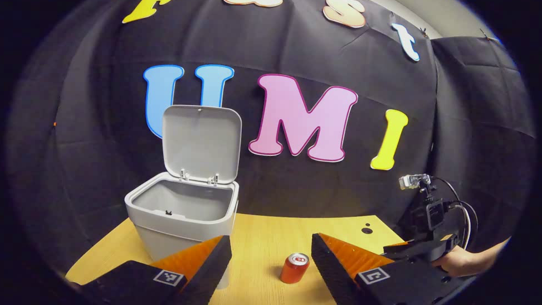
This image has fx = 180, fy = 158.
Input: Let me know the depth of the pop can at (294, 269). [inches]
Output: About 13.7 inches
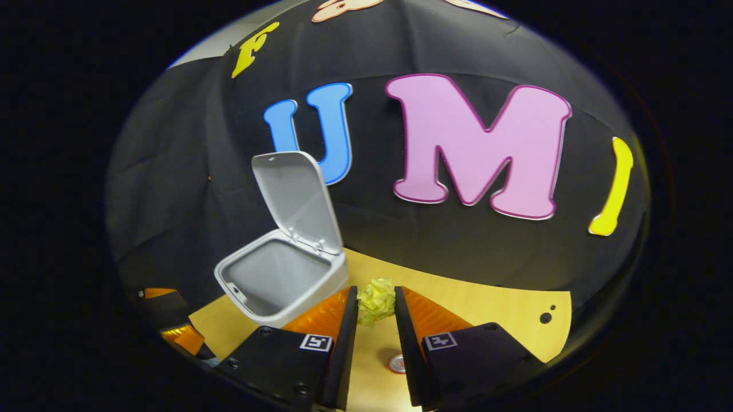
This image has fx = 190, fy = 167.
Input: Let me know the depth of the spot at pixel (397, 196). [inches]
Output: About 17.1 inches
